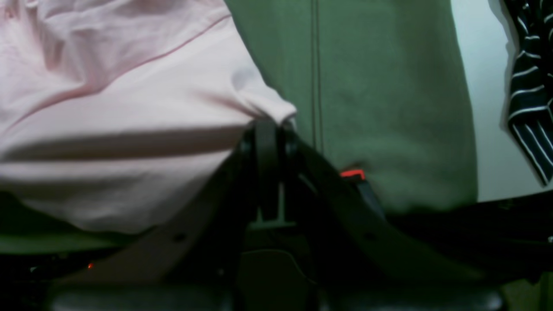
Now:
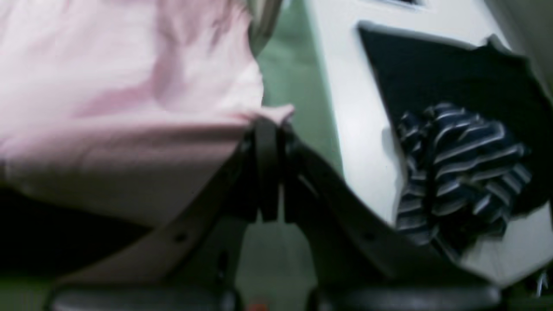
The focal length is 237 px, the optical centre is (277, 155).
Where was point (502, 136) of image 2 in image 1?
out of view
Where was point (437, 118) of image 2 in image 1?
out of view
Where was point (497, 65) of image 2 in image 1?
out of view
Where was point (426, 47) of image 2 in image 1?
out of view
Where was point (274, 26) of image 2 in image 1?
out of view
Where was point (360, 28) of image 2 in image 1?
out of view
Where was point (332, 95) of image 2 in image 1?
out of view
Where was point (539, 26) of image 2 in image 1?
out of view
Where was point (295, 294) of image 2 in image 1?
[394, 156]
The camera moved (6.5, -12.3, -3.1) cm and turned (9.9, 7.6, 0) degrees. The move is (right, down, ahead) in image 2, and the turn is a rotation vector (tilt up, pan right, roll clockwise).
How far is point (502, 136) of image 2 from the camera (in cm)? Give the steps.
Same point in image 1: out of view, so can't triangulate
Estimated depth ~ 34.5 cm
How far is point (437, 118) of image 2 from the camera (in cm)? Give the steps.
Same point in image 1: out of view, so can't triangulate
Estimated depth ~ 37.1 cm
